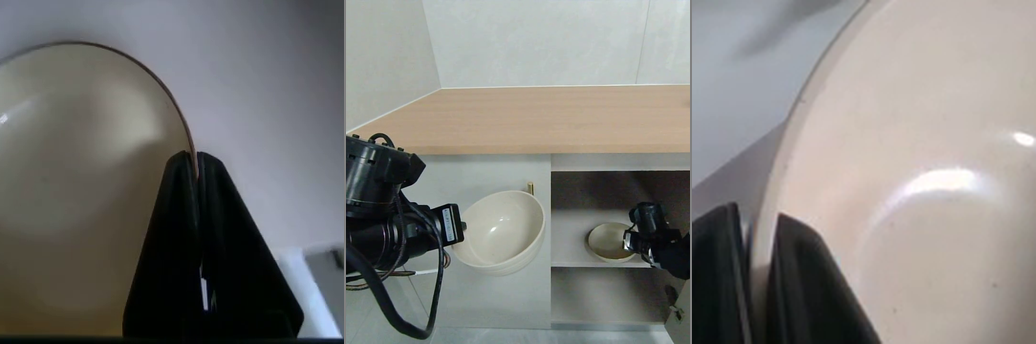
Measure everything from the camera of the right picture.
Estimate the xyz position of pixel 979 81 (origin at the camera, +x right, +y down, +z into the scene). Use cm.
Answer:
(2.3, -1.9, 16.5)

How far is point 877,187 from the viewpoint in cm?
16.7

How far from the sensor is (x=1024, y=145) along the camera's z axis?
0.182m

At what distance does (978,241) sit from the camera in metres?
0.181

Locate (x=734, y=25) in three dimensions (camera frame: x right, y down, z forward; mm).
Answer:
(-51, -58, 286)

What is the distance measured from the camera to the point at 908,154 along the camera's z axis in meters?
0.169

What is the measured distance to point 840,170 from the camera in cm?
15.5

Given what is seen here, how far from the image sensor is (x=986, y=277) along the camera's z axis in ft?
0.595

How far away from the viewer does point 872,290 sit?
0.170m

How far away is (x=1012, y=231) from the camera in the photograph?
0.184 m

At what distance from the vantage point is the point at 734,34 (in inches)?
11.51

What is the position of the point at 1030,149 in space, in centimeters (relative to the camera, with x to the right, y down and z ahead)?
(3.7, -0.4, 18.2)
